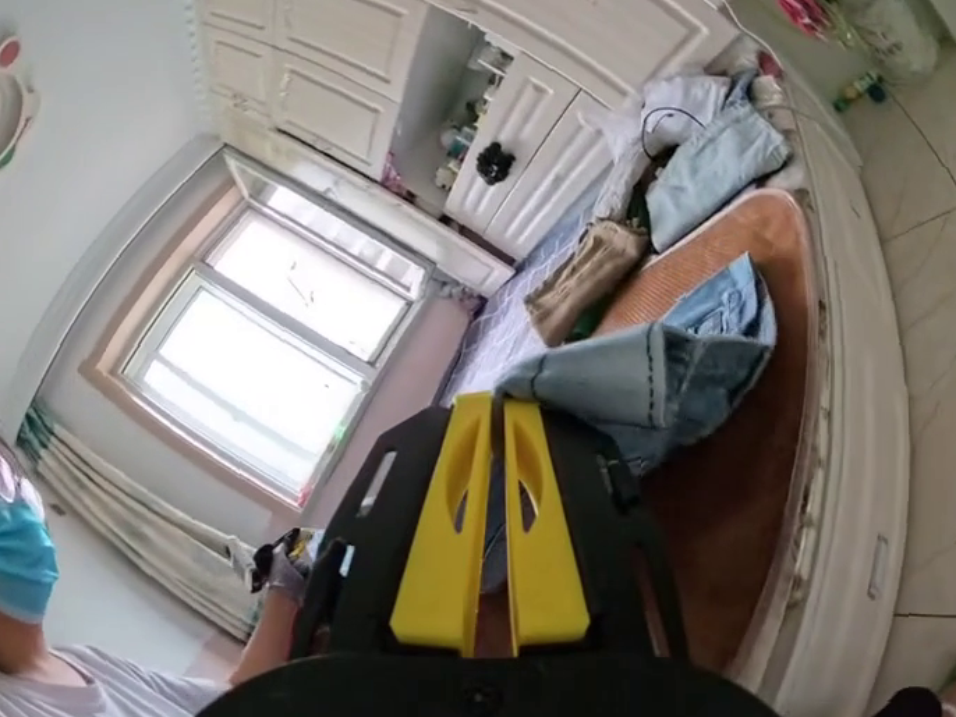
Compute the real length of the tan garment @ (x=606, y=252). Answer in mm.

357 millimeters

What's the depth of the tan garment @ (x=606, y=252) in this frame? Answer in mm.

932 millimeters

